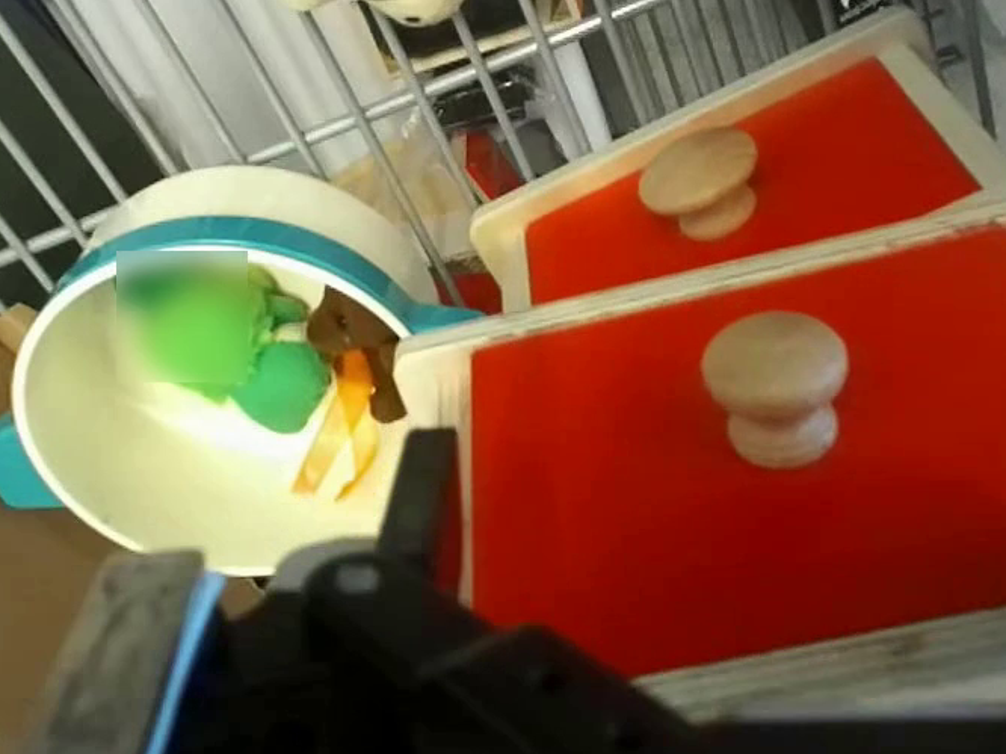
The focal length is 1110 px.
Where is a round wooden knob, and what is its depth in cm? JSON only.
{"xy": [778, 352], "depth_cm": 19.3}
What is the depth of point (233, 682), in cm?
10.9
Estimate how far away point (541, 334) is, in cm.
24.5
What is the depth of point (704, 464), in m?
0.20
